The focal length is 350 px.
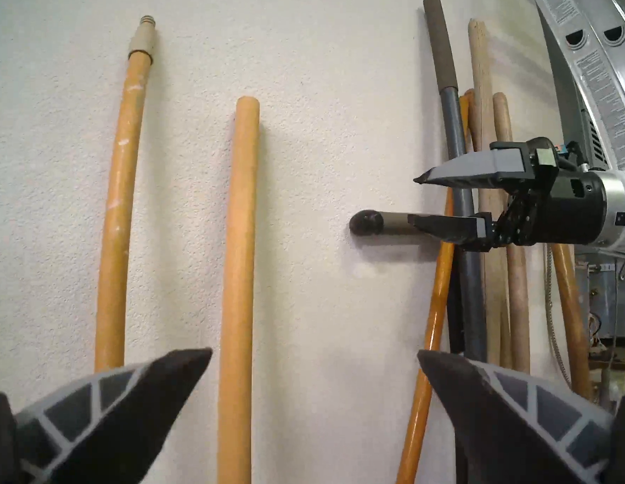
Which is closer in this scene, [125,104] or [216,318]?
[125,104]

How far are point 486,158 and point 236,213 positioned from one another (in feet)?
0.81

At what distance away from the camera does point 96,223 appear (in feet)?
1.17

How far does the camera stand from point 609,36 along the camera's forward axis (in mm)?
479

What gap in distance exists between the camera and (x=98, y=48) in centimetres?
37.4

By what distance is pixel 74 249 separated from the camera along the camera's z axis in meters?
0.34

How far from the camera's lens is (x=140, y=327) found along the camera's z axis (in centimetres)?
36.5

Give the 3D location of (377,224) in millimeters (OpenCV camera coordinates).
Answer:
(91, -25, 478)

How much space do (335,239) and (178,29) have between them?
352 mm

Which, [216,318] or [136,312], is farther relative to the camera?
[216,318]

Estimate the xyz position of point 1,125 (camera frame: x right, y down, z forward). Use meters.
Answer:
(-0.335, -0.130, 0.316)

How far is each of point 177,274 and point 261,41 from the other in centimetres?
34.8

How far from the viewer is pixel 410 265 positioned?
0.57 metres

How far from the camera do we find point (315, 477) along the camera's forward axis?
0.44 metres

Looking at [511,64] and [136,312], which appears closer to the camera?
[136,312]

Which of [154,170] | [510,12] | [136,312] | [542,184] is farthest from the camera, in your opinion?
[510,12]

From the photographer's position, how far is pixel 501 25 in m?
0.81

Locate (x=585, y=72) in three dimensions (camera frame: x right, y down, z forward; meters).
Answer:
(0.466, -0.296, 0.513)

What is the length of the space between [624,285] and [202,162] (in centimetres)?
211.0

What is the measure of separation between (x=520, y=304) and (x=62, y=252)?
25.92 inches

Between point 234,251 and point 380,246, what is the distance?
26.6 cm

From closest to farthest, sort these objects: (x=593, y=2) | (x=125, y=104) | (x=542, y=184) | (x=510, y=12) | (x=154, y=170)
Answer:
(x=542, y=184) → (x=125, y=104) → (x=154, y=170) → (x=593, y=2) → (x=510, y=12)

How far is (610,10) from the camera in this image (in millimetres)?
472
